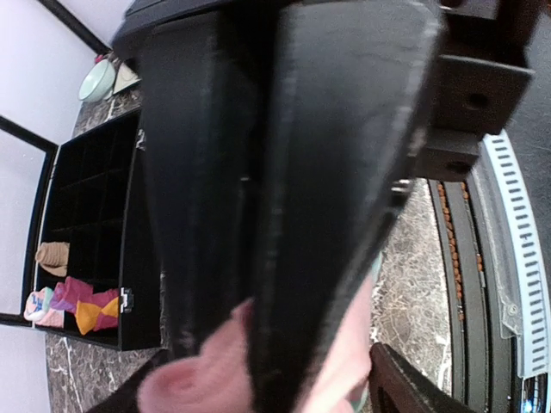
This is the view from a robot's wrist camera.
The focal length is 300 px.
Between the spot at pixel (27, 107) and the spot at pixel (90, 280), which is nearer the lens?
spot at pixel (90, 280)

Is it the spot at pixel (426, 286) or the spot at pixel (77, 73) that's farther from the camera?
spot at pixel (77, 73)

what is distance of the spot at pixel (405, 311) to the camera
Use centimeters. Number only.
27.7

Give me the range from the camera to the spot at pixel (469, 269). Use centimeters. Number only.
26.3

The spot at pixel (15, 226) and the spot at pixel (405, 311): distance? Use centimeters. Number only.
67.1

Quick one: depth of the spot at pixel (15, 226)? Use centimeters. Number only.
43.7

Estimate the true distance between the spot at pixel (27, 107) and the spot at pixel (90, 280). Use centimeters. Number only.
48.5

